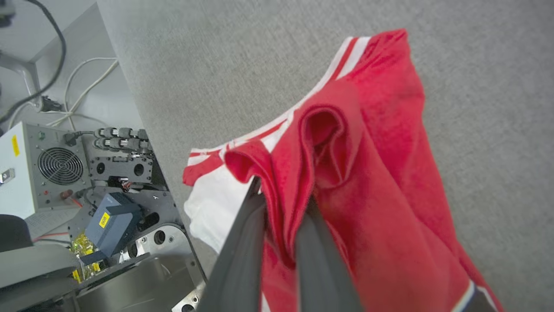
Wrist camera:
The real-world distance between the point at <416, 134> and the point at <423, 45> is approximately 5.9 cm.
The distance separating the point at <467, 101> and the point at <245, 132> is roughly 14.4 cm.
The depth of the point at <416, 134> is 12.5 cm.
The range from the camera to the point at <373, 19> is 14.2 cm.
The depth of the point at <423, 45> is 13.3 cm.
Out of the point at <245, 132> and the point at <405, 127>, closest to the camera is the point at <405, 127>.
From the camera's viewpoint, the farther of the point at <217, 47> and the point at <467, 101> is the point at <217, 47>.
